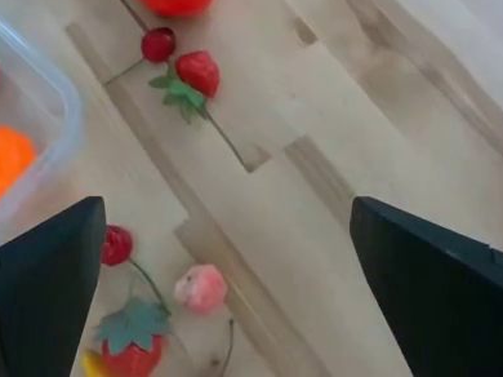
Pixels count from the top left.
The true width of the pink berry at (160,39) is 2.2 cm.
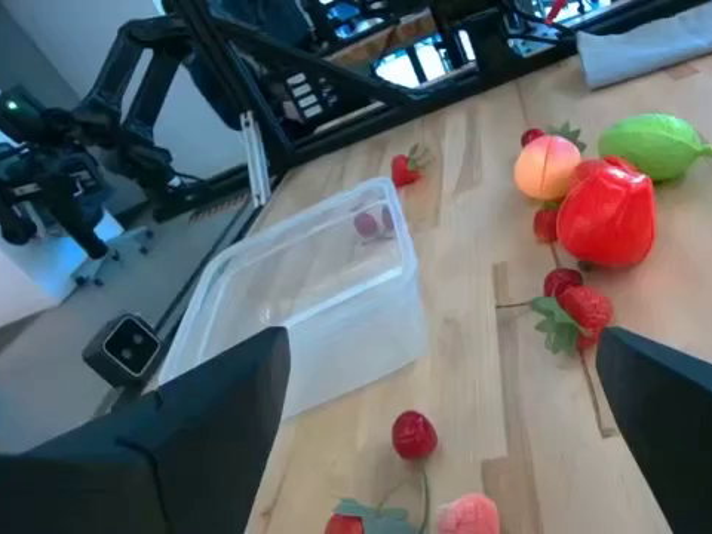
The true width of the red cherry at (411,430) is 2.2 cm.
